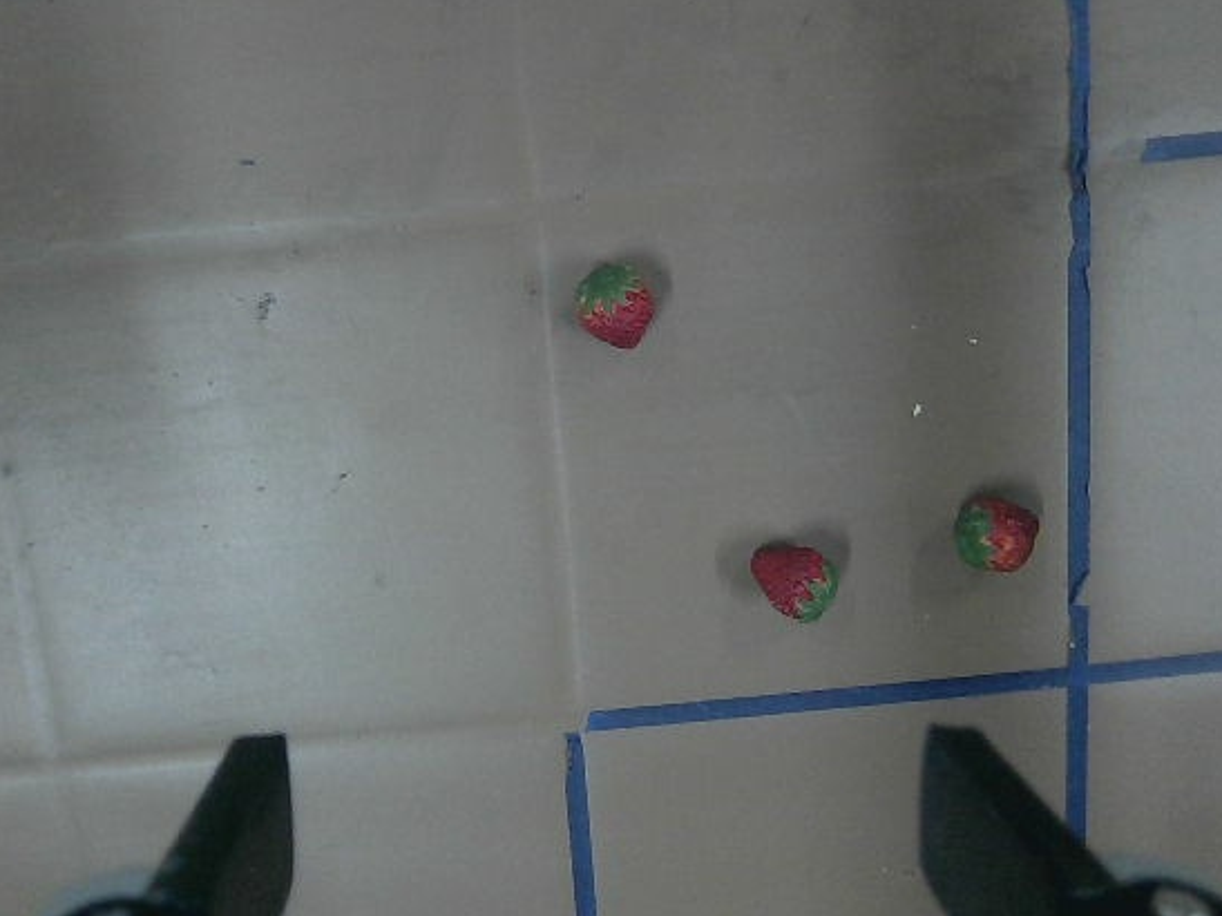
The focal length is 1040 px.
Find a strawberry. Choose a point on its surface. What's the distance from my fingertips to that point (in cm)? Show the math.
Where the fingertips would meet: at (600, 758), depth ≈ 16.0 cm
Strawberry: at (615, 298), depth ≈ 42.9 cm
Ahead = object depth − fingertip depth = 42.9 − 16.0 = 26.9 cm
Right of the fingertips ≈ 2.7 cm
Down from the fingertips ≈ -9.4 cm
Distance = √(ahead² + right² + down²) = √(26.9² + 2.7² + (-9.4)²) = 28.6 cm
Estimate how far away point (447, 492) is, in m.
0.468
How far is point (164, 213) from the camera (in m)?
0.444
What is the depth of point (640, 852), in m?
0.503
